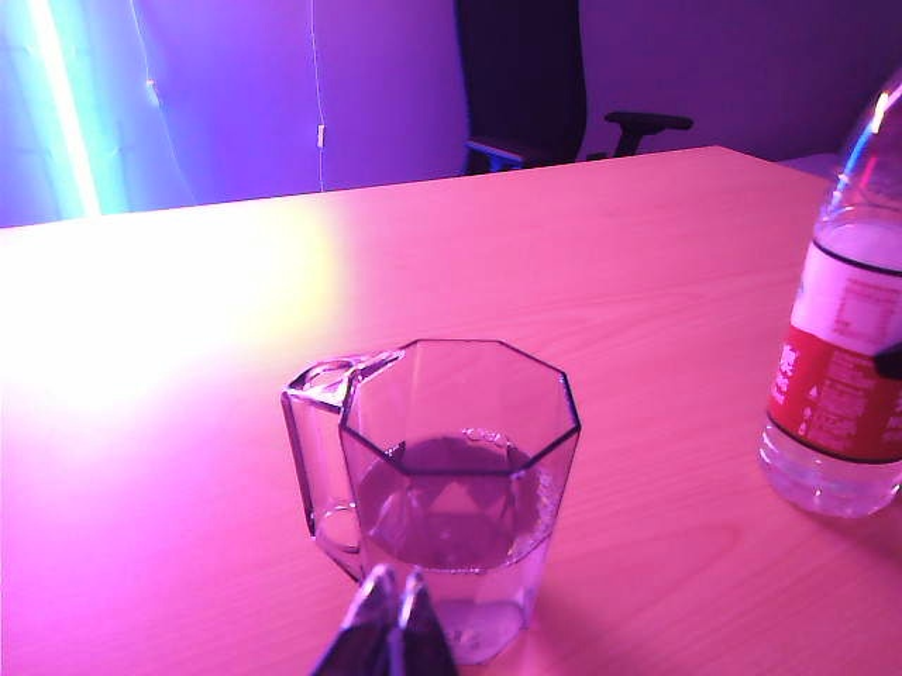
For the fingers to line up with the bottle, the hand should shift seventeen centimetres to the right.
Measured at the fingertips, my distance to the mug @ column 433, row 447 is seventeen centimetres.
